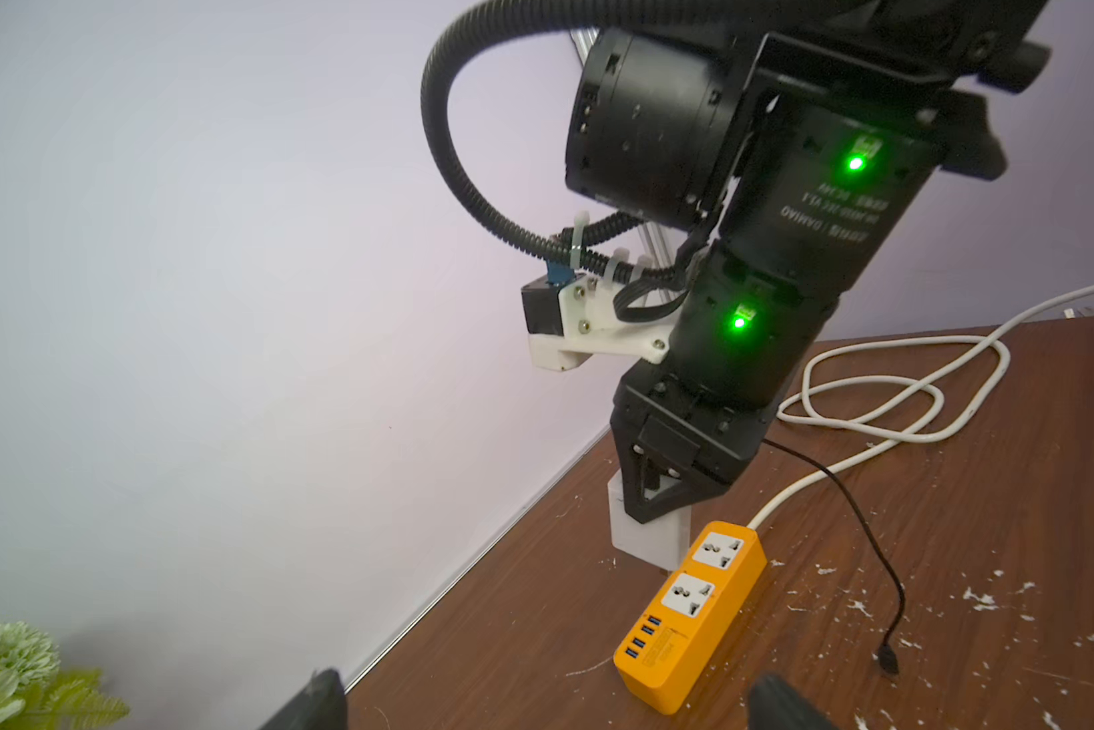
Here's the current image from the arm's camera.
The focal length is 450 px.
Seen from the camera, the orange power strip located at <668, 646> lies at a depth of 33.7cm.
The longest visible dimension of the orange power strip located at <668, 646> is 16.1cm.
